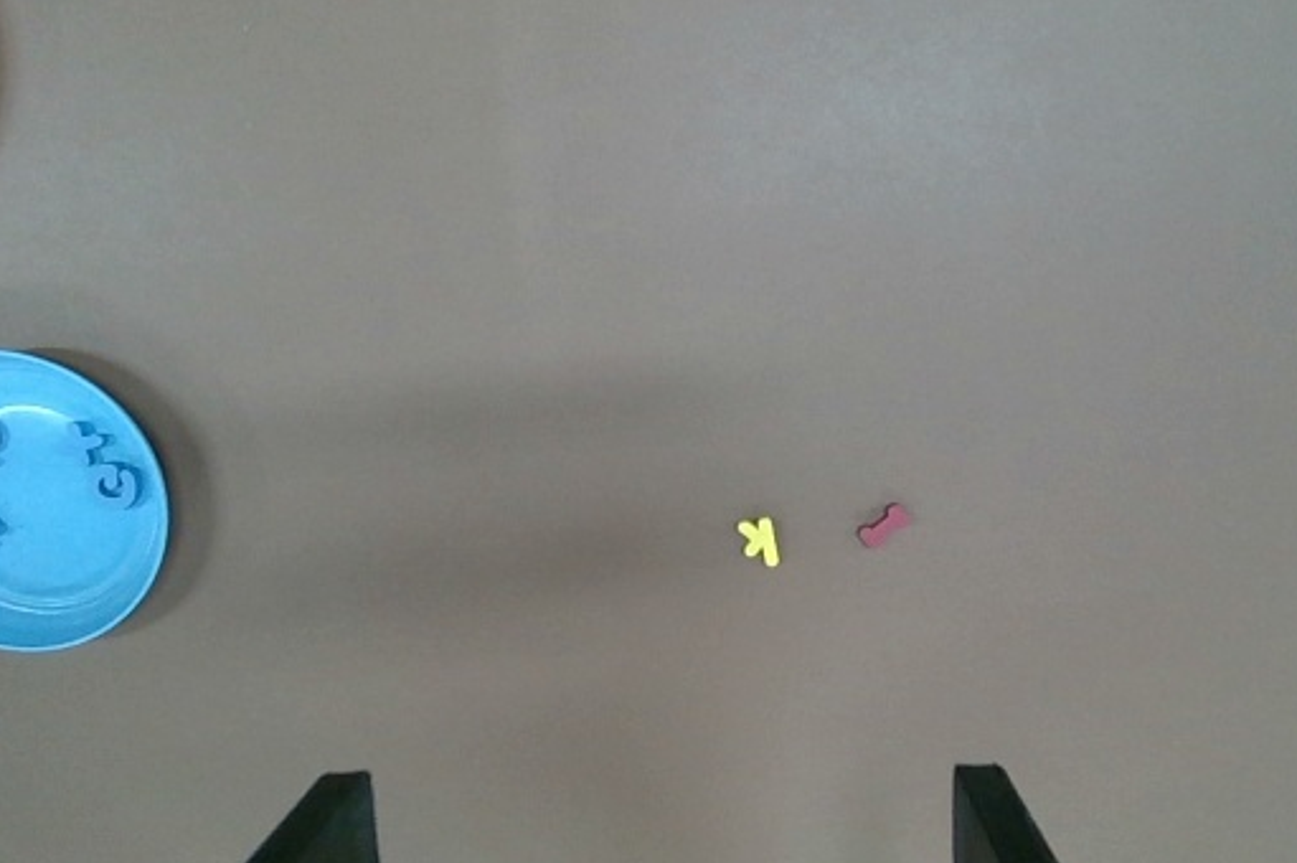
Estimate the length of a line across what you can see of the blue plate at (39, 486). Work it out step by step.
Actual size ≈ 19.2 cm
Opposite edges: (40, 359), (40, 648)
Apparent size = 648 - 359 = 289 px
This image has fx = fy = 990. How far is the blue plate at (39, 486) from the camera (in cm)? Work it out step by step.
Depth = focal length * actual size / apparent size = 990 * 19.2 / 289 = 65.8 cm
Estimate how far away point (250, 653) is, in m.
0.67
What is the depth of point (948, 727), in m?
0.68
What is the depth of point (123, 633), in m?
0.66
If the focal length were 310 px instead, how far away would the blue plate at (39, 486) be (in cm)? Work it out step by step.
Depth = focal length * actual size / apparent size = 310 * 19.2 / 289 = 20.6 cm
